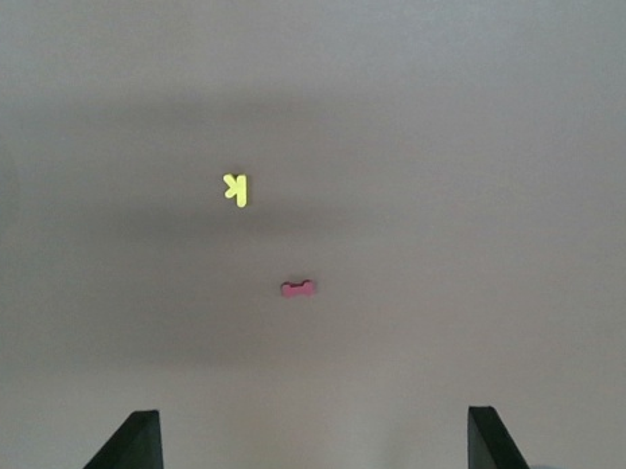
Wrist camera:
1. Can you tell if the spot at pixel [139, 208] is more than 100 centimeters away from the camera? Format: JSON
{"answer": false}
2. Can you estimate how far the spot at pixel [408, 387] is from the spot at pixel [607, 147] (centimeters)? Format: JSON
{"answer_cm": 34.9}
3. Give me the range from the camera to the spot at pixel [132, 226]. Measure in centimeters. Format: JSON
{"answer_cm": 56.1}
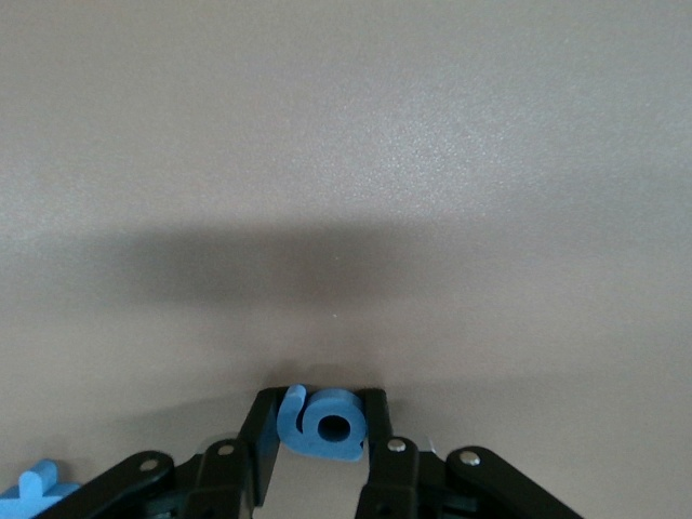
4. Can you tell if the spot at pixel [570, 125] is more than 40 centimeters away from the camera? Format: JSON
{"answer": false}
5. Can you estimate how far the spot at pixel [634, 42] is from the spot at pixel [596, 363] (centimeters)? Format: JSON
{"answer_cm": 11.2}
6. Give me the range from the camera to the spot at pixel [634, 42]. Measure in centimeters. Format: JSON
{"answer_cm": 13.8}
